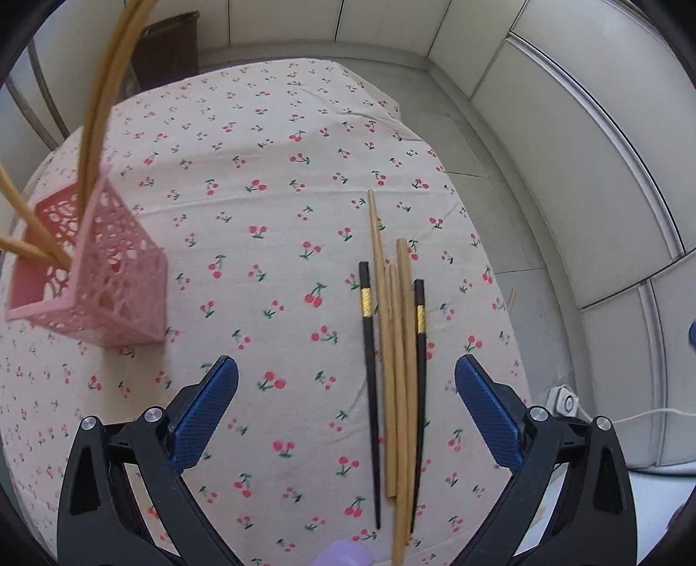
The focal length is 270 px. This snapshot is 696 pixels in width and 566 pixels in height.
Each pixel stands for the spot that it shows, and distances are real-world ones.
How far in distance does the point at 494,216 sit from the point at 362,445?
66.5cm

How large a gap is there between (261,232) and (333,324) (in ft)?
0.291

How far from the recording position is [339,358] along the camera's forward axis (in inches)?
6.83

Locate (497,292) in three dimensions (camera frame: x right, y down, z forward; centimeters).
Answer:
(13.5, 0.7, 21.5)

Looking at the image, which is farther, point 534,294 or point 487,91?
point 487,91

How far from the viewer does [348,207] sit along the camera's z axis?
21.7 centimetres

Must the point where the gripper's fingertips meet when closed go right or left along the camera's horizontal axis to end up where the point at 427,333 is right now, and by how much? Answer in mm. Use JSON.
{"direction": "right", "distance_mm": 59}

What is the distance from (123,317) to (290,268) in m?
0.119

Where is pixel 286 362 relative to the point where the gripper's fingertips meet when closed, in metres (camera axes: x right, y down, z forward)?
(-0.040, 0.016, 0.036)

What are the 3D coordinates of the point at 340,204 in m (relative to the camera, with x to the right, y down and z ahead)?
(-0.006, -0.066, 0.217)

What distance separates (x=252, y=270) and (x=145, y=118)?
275 millimetres

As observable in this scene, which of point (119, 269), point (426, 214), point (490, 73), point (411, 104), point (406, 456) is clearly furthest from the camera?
point (411, 104)

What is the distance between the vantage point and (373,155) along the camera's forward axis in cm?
24.6

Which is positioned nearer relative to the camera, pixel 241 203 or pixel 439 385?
pixel 439 385

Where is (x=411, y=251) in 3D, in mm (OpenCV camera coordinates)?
(51, -27, 214)

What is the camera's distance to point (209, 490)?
122mm

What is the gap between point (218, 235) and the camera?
18.8cm

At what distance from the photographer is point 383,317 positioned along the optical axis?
0.185 m

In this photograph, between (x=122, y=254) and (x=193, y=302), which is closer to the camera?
(x=122, y=254)

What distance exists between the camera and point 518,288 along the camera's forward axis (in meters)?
0.552

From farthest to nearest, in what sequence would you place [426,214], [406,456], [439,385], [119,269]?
[426,214] > [439,385] > [406,456] > [119,269]

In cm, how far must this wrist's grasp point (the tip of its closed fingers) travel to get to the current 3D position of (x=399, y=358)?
6.0

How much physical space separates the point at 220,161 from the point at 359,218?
0.457 feet

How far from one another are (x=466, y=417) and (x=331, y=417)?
0.338ft

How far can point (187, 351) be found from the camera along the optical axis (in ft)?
0.510

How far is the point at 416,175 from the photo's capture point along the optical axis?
0.248 meters

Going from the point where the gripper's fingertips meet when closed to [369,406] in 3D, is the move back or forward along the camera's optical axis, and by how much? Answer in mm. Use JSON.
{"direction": "forward", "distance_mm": 34}
